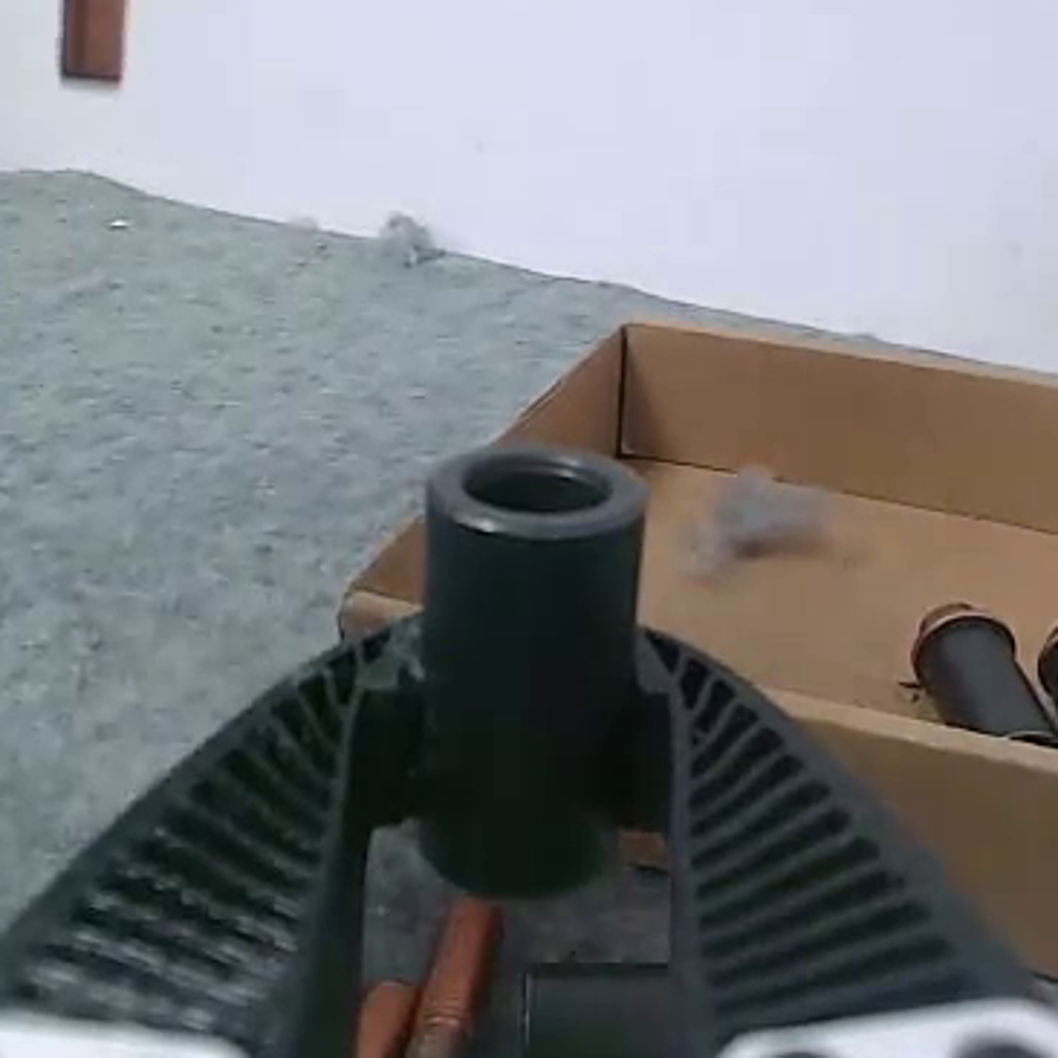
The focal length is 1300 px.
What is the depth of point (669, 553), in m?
0.323
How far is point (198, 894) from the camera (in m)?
0.085
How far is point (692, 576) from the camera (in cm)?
31.3
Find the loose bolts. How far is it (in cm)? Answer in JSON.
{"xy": [463, 961], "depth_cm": 20.3}
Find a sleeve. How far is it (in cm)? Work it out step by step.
Location: (524, 648)
Edges: (518, 897), (538, 449)
Size in the image = sqrt((538 - 518)**2 + (897 - 449)**2) = 448 px
Real size ~ 3.8 cm
Distance from the camera = focal length * real size / size in the image = 1300 * 3.8 / 448 = 11.0 cm
